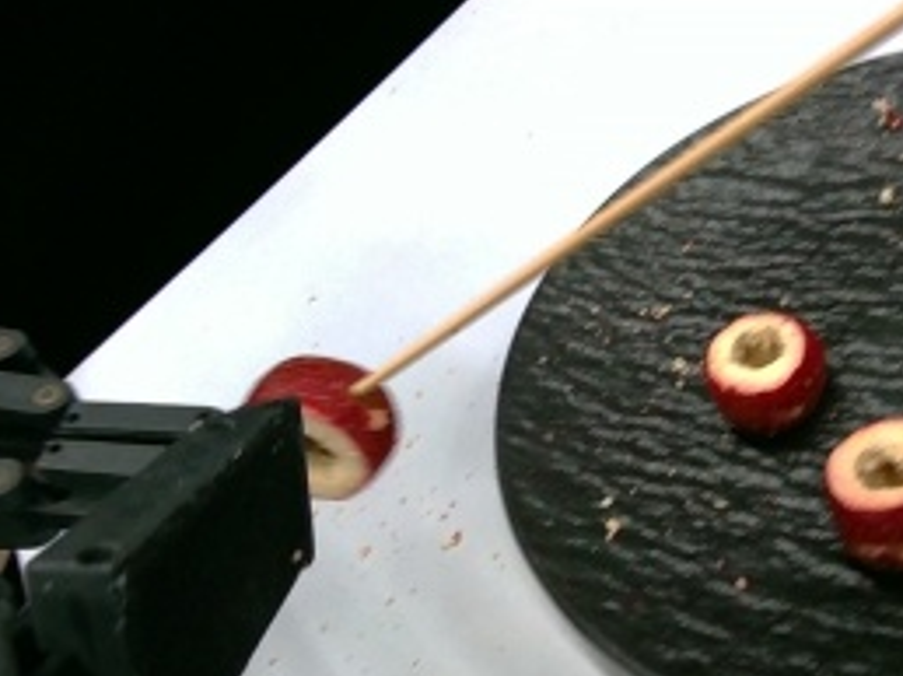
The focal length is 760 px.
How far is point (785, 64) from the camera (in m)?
0.305
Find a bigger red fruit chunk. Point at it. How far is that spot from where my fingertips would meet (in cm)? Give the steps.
Where the fingertips would meet: pixel (622, 422), depth ≈ 11.2 cm
Bigger red fruit chunk: pixel (348, 422), depth ≈ 14.1 cm
Forward = object depth - fingertip depth = 14.1 - 11.2 = 2.9 cm
Right of the fingertips ≈ -4.8 cm
Down from the fingertips ≈ 0.2 cm
Straight-line distance = √(forward² + right² + down²) = √(2.9² + (-4.8)² + 0.2²) = 5.6 cm
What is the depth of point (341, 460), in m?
0.147
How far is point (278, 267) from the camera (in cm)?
42.6
